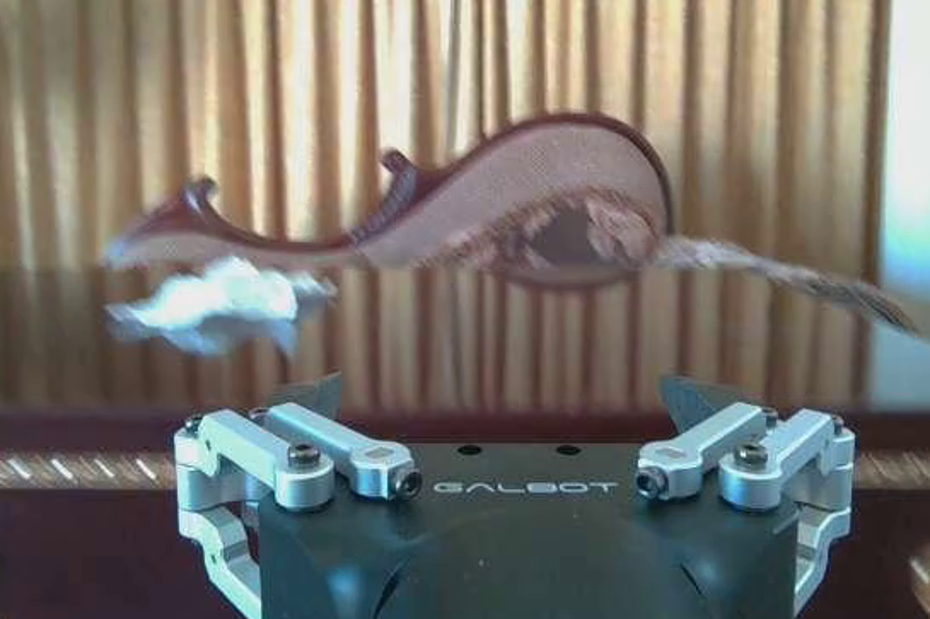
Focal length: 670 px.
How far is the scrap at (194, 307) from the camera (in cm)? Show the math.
Physical size ≈ 17.1 cm
Endpoints: (108, 311), (326, 302)
Apparent size = √((326 − 108)² + (311 − 302)²) = 218 px
Distance = focal length × physical size / apparent size = 670 × 17.1 / 218 = 52.6 cm
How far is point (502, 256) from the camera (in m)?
1.625
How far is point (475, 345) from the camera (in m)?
0.431
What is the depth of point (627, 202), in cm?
168.3
